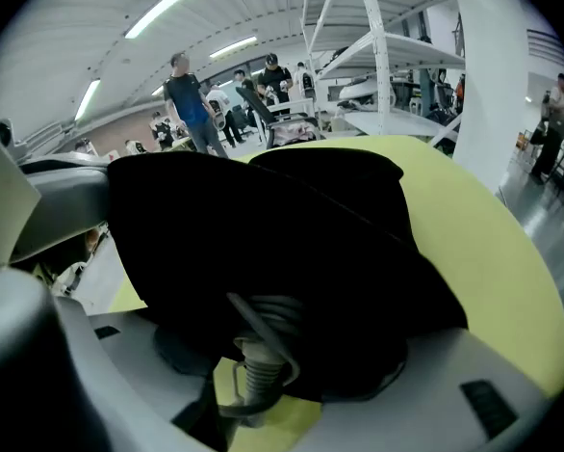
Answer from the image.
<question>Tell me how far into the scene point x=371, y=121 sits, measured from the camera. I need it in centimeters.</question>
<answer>That's 66.8 centimeters.</answer>
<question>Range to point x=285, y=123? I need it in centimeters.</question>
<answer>87.2 centimeters or so.</answer>
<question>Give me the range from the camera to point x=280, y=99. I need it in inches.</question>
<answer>Estimated at 73.9 inches.</answer>
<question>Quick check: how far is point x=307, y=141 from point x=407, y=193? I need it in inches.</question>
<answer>Straight line: 45.8 inches.</answer>
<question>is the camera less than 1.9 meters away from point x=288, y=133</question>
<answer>yes</answer>
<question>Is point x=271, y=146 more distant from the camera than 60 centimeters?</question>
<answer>yes</answer>
